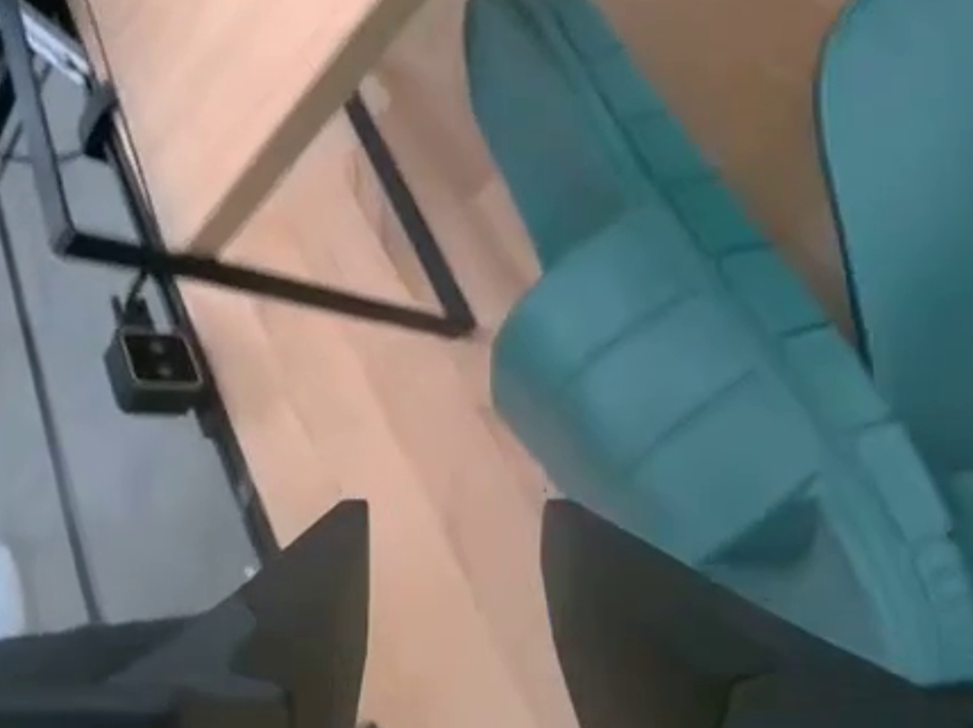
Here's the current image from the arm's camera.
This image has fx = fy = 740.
Operator: Is the gripper going to be short of the teal slide at [742, 416] even after moving 10 cm in the direction it points? Return a boolean.
Robot: false
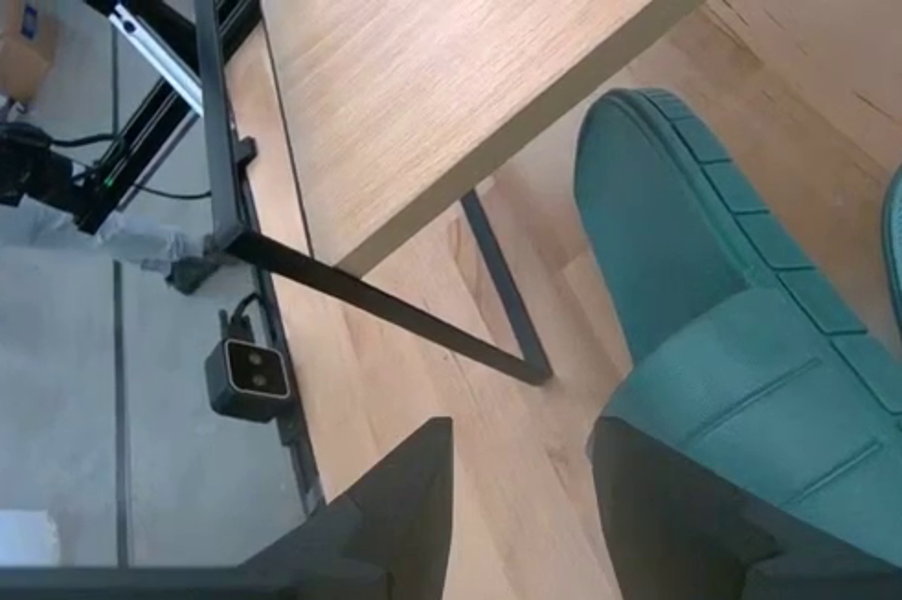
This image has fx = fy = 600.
Operator: Is the gripper going to be short of the teal slide at [774, 349] even after moving 2.7 cm in the direction it points? Return a boolean.
Robot: true
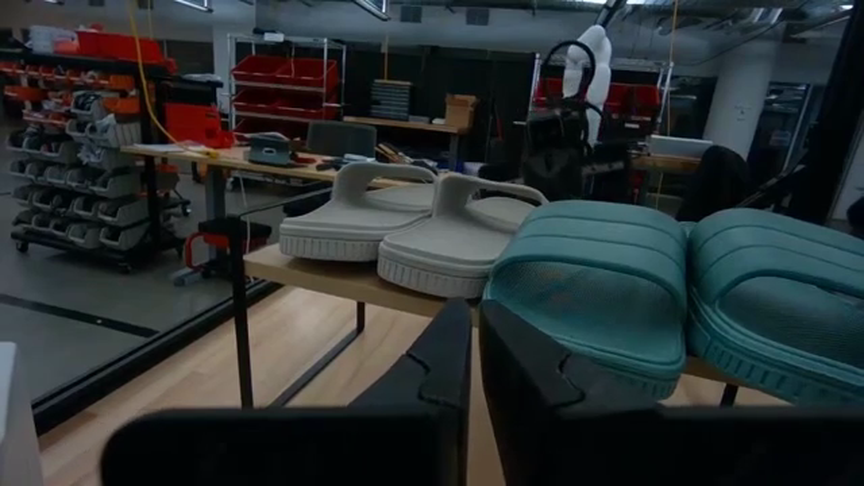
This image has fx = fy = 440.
Operator: Is the gripper going to be short of the teal slides at [609, 282] even after moving 30 cm in the direction it points? Return a boolean.
Robot: false
